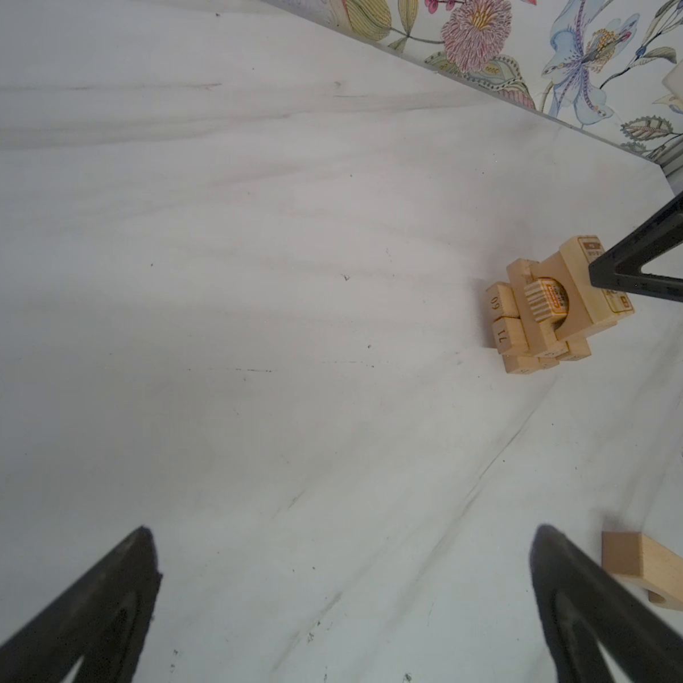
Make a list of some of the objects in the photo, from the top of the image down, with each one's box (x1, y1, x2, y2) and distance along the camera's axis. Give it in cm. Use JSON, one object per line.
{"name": "wooden block", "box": [507, 259, 567, 358], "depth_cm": 28.9}
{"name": "wooden block", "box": [524, 278, 568, 323], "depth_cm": 28.3}
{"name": "wooden block", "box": [485, 282, 520, 321], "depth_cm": 30.8}
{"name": "wooden block", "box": [492, 317, 529, 356], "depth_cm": 29.6}
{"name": "wooden block", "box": [557, 338, 591, 361], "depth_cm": 29.9}
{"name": "wooden block", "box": [503, 355, 558, 374], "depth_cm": 31.4}

